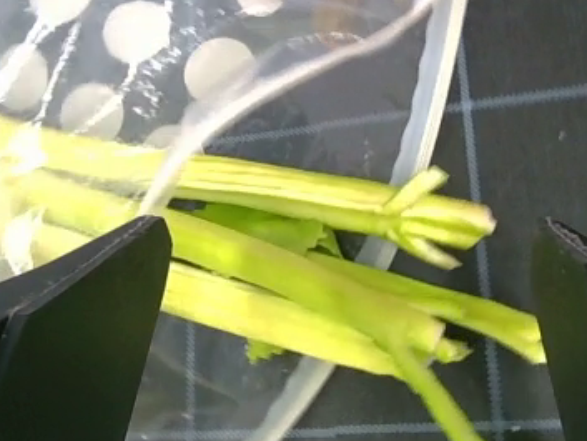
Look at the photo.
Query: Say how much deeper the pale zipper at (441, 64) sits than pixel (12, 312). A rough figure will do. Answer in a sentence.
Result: That's about 14 cm.
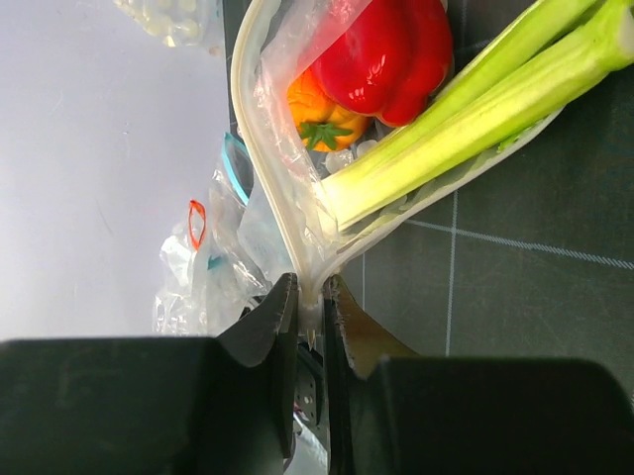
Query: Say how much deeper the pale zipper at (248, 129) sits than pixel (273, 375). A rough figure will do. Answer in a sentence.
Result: That's about 9 cm.
